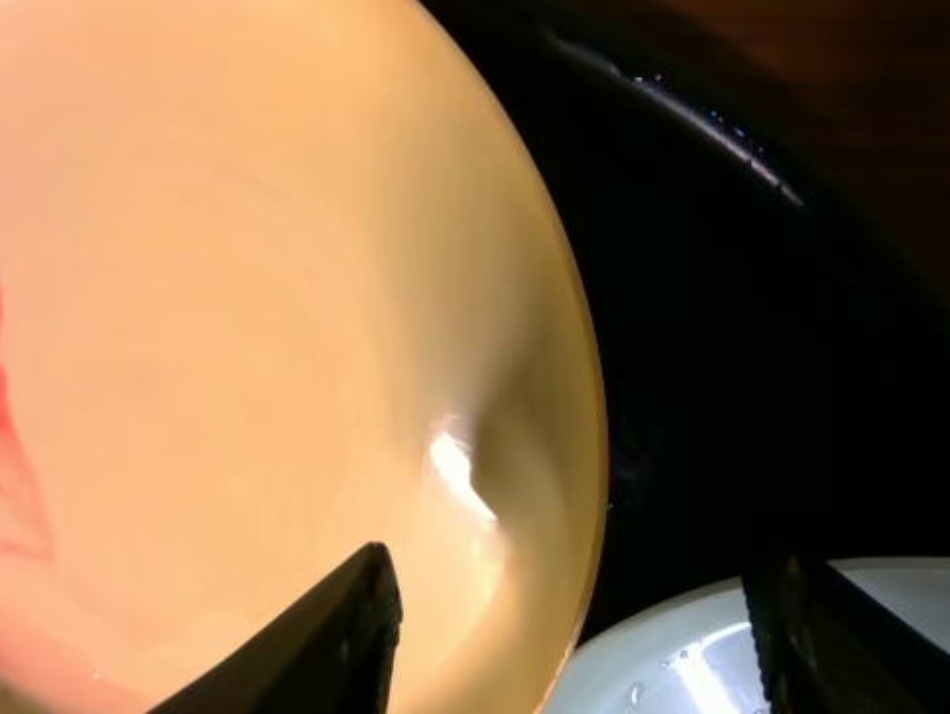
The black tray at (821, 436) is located 6 cm from the end effector's fingertips.
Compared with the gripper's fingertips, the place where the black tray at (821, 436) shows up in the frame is higher.
